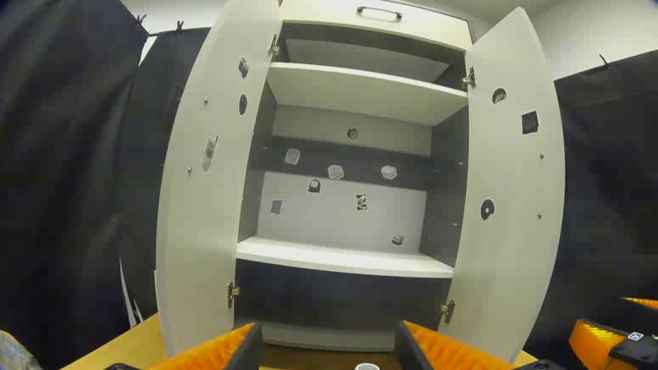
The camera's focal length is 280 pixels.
The depth offset of the surface at (312, 358) relative to the surface at (198, 210) is 24cm.
In the depth comparison of the surface at (306, 9) and the surface at (164, 146), the closer one is the surface at (306, 9).
The estimated distance from the surface at (483, 228) to the surface at (279, 22) is 67cm.
The range offset of the surface at (279, 22) beyond the surface at (483, 228) is 10cm.
The range from the camera to the surface at (419, 216) is 78cm.
Straight-line distance, the surface at (198, 210) to the surface at (164, 146): 79cm.
